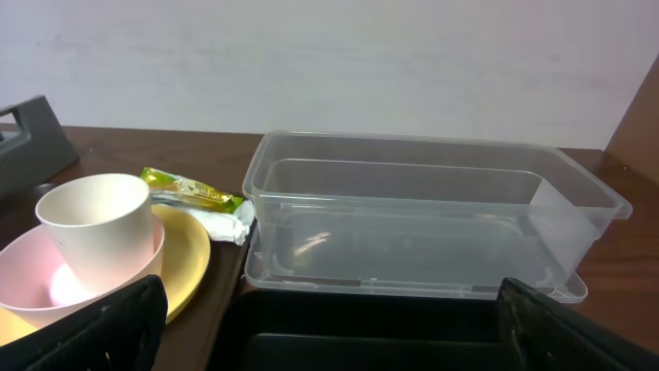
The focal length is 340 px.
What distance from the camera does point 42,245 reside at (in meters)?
0.281

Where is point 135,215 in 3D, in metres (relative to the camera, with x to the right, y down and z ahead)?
(-0.145, 0.024, 0.251)

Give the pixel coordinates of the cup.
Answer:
(96, 221)

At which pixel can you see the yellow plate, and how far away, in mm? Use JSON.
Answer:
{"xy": [186, 262], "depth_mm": 308}

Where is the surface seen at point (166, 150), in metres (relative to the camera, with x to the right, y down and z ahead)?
(-0.258, -0.053, 0.537)

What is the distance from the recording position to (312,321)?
0.276 metres

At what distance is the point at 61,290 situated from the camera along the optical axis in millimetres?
280

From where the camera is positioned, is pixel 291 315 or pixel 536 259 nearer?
pixel 291 315

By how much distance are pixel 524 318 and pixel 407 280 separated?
0.779ft

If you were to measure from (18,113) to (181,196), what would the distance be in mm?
236

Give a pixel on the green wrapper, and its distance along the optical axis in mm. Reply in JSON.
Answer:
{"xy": [191, 188], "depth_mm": 391}

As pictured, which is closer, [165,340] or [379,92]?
[165,340]

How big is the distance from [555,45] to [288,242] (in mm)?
541

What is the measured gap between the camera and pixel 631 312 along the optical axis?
0.996ft

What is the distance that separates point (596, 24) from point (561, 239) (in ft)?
1.419

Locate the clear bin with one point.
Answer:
(412, 221)

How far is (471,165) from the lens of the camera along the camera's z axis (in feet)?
1.219

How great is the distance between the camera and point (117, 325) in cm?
7.7

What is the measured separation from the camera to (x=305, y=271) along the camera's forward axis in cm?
30.6

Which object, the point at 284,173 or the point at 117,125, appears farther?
the point at 117,125

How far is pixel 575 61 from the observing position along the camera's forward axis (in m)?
0.544
